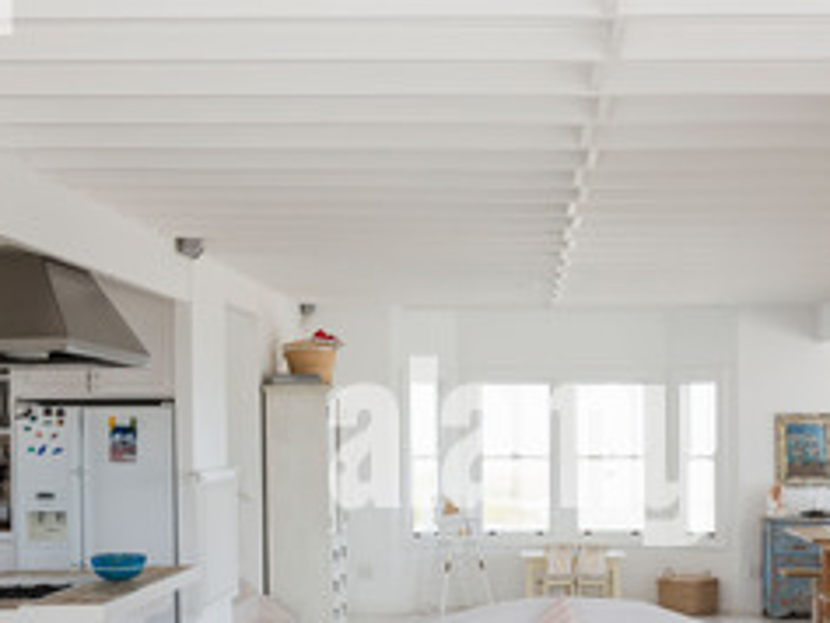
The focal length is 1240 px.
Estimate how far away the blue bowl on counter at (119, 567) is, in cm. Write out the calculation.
Edges: (90, 565), (146, 565)
Actual span ≈ 26.5 cm
Apparent span = 146 - 90 = 56 px
Distance from the camera = focal length × actual span / apparent span = 1240 × 26.5 / 56 = 586.8 cm
